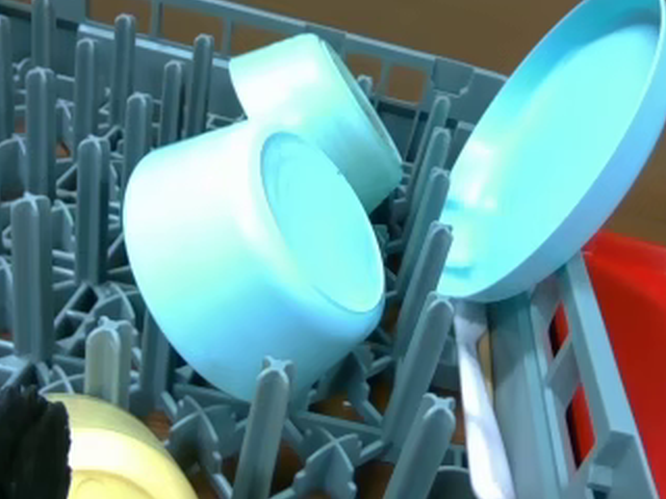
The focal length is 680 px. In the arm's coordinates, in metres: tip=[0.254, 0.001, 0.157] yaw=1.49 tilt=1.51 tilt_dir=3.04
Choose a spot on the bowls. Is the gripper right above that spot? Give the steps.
Bowls: pixel (252, 267)
Spot straight below the gripper: below the image
Error right in the image ≈ -0.033 m
Error up in the image ≈ 0.122 m
Image right, in the arm's axes = (cos(yaw), sin(yaw)) = (cos(1.49), sin(1.49)) = (0.081, 0.997)
Image up, in the arm's axes = (-sin(yaw), cos(yaw)) = (-0.997, 0.081)
Move = error right · image right + error up · image up = -0.033 · (0.081, 0.997) + 0.122 · (-0.997, 0.081) = (-0.124, -0.023) m
Goal = tip + move = (0.254, 0.001) + (-0.124, -0.023) = (0.130, -0.022) m
Distance to move = √((-0.124)² + (-0.023)²) = 0.126 m
Lined up (within 0.02 m)? 0.126 ≥ 0.02, so no
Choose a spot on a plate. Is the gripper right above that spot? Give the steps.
Plate: pixel (567, 129)
Spot straight below the gripper: below the image
Error right in the image ≈ 0.109 m
Error up in the image ≈ 0.274 m
Image right, in the arm's axes = (cos(yaw), sin(yaw)) = (cos(1.49), sin(1.49)) = (0.081, 0.997)
Image up, in the arm's axes = (-sin(yaw), cos(yaw)) = (-0.997, 0.081)
Move = error right · image right + error up · image up = 0.109 · (0.081, 0.997) + 0.274 · (-0.997, 0.081) = (-0.264, 0.131) m
Goal = tip + move = (0.254, 0.001) + (-0.264, 0.131) = (-0.010, 0.132) m
Distance to move = √((-0.264)² + 0.131²) = 0.295 m
Lined up (within 0.02 m)? 0.295 ≥ 0.02, so no
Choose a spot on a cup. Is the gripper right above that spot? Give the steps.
Cup: pixel (127, 483)
Spot straight below the gripper: below the image
Error right in the image ≈ -0.042 m
Error up in the image ≈ 0.024 m
Image right, in the arm's axes = (cos(yaw), sin(yaw)) = (cos(1.49), sin(1.49)) = (0.081, 0.997)
Image up, in the arm's axes = (-sin(yaw), cos(yaw)) = (-0.997, 0.081)
Move = error right · image right + error up · image up = -0.042 · (0.081, 0.997) + 0.024 · (-0.997, 0.081) = (-0.027, -0.040) m
Goal = tip + move = (0.254, 0.001) + (-0.027, -0.040) = (0.227, -0.039) m
Distance to move = √((-0.027)² + (-0.040)²) = 0.048 m
Lined up (within 0.02 m)? 0.048 ≥ 0.02, so no
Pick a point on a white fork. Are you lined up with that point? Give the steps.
White fork: pixel (485, 439)
Spot straight below the gripper: below the image
Error right in the image ≈ 0.070 m
Error up in the image ≈ 0.122 m
Image right, in the arm's axes = (cos(yaw), sin(yaw)) = (cos(1.49), sin(1.49)) = (0.081, 0.997)
Image up, in the arm's axes = (-sin(yaw), cos(yaw)) = (-0.997, 0.081)
Move = error right · image right + error up · image up = 0.070 · (0.081, 0.997) + 0.122 · (-0.997, 0.081) = (-0.116, 0.080) m
Goal = tip + move = (0.254, 0.001) + (-0.116, 0.080) = (0.138, 0.081) m
Distance to move = √((-0.116)² + 0.080²) = 0.141 m
Lined up (within 0.02 m)? 0.141 ≥ 0.02, so no
